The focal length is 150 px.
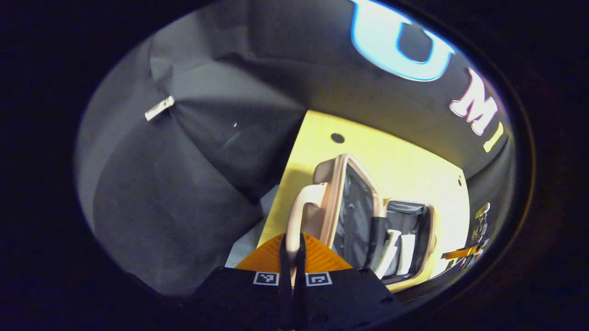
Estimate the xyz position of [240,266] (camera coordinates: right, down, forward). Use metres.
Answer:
(-0.038, 0.073, 0.072)

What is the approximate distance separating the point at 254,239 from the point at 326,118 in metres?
1.113

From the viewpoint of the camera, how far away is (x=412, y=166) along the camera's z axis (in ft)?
1.619

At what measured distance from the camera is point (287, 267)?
0.244ft

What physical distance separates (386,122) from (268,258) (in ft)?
1.878

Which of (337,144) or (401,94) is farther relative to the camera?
(337,144)

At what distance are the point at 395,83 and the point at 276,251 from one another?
18.26 inches

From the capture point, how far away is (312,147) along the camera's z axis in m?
0.512

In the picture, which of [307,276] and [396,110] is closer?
[307,276]

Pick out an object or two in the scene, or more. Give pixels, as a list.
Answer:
- lid (356, 220)

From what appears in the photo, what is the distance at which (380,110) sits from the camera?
0.398 m

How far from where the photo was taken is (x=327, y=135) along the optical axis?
0.545 m

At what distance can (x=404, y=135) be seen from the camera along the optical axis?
0.482 metres

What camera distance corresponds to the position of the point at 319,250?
9.9 centimetres

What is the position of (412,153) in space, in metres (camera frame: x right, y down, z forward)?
(0.523, -0.076, 0.524)

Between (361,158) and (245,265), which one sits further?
(361,158)

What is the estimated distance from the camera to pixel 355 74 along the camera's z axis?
0.290m

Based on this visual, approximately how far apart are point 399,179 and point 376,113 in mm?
286
